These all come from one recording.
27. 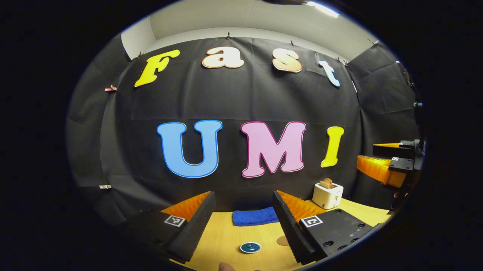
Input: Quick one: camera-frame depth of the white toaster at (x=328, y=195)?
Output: 45.6 cm.
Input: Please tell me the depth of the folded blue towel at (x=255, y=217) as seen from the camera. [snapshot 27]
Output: 53.0 cm.
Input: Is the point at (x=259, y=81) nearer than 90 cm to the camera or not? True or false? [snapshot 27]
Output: True.
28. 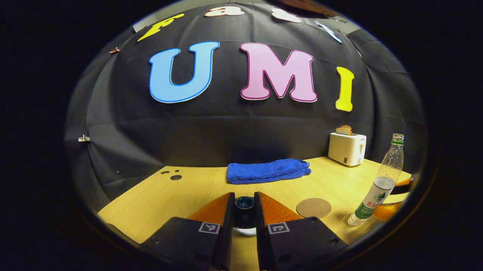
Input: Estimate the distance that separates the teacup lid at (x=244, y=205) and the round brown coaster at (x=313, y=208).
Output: 21.9 cm.
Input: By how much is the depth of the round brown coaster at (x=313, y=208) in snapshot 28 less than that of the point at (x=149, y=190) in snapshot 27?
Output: 29.5 cm.
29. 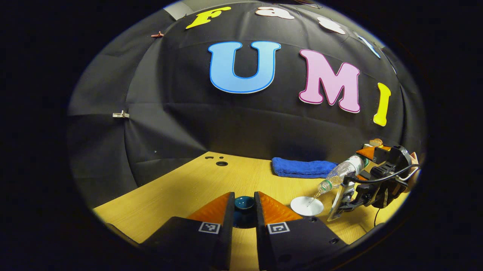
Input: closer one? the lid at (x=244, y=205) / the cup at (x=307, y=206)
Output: The lid.
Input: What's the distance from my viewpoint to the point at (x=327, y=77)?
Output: 34.9 cm.
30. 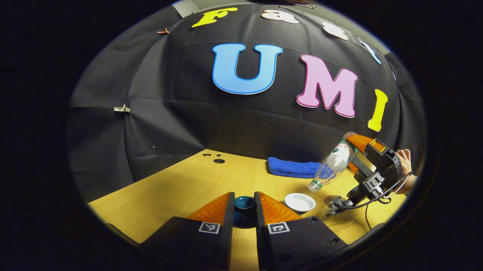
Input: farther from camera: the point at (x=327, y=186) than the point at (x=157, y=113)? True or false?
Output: False.
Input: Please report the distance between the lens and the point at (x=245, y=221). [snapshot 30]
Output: 9.5 cm.
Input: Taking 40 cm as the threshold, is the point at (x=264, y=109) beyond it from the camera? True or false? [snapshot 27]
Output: True.
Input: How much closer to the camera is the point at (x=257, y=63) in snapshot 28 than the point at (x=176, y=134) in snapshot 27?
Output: 11.5 cm.
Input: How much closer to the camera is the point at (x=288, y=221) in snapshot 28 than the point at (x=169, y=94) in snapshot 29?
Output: 43.1 cm.
